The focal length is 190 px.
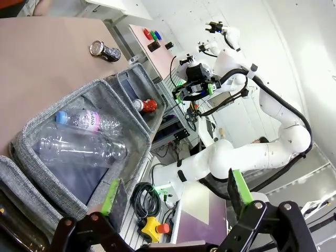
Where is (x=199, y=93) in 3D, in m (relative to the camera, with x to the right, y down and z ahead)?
(0.104, -0.117, 0.622)

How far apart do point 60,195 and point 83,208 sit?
41mm

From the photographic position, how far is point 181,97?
0.616 meters

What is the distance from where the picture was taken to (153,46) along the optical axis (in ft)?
5.549

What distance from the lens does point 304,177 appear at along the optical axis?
237.3 centimetres

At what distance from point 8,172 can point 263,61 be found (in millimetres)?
3445

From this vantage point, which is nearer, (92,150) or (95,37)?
(92,150)

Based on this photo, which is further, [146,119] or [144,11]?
[144,11]

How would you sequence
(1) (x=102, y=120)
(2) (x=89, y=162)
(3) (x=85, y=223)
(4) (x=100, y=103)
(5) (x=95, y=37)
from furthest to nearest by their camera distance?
1. (5) (x=95, y=37)
2. (4) (x=100, y=103)
3. (1) (x=102, y=120)
4. (2) (x=89, y=162)
5. (3) (x=85, y=223)

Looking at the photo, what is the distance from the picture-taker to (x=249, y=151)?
696 mm

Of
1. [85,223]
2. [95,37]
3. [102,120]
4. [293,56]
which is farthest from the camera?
[293,56]

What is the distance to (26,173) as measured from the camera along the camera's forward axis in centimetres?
24.3

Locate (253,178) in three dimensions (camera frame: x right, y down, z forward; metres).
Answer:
(1.452, 0.845, 2.946)

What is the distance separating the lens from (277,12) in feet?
7.648

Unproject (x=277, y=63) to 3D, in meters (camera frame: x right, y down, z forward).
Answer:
(1.894, -1.142, 2.801)

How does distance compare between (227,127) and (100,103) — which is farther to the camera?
(227,127)

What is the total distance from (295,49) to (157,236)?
3232mm

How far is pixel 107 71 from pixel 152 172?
19.21 inches

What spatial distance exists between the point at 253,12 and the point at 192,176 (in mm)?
3039

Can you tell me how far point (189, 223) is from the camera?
2.746ft

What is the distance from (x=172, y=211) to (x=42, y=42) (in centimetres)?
85.0

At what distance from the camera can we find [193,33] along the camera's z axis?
2789mm

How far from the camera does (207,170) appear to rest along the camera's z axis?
771 millimetres
